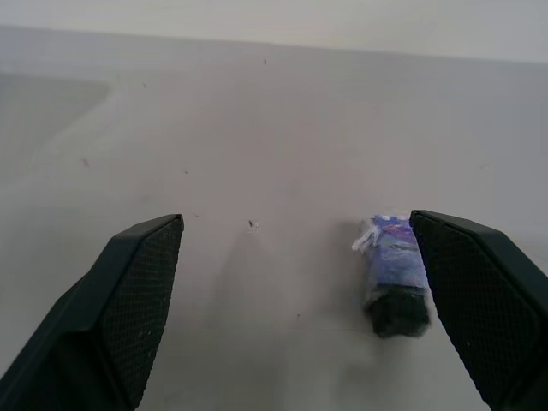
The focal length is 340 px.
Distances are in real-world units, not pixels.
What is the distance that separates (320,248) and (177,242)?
65 millimetres

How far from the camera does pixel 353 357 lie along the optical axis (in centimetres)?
10.8

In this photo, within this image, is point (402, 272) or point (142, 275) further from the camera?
point (402, 272)

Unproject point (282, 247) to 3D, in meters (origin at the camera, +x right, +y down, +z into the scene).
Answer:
(0.005, 0.018, 0.144)

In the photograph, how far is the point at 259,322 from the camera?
0.386 ft

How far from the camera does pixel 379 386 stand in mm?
100

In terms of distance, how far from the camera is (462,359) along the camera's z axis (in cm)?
7.6

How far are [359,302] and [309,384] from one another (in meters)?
0.035

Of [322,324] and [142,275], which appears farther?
[322,324]

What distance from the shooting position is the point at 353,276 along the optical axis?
0.131m

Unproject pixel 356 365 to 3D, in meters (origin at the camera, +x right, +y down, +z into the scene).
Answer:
(0.028, 0.051, 0.106)

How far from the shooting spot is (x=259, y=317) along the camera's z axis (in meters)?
0.119

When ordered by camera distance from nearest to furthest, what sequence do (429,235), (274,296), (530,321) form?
(530,321) → (429,235) → (274,296)

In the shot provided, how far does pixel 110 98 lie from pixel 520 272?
27.2cm

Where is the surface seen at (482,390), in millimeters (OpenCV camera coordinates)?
(44, 38, 69)

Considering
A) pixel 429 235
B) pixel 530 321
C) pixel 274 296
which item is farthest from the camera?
pixel 274 296

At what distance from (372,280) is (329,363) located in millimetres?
34

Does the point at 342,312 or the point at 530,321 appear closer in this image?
the point at 530,321

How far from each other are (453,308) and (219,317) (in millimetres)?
73

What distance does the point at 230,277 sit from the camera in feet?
0.432

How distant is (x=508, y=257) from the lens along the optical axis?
66 mm

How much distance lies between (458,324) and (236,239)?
3.60 inches

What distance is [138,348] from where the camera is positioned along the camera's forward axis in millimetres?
69
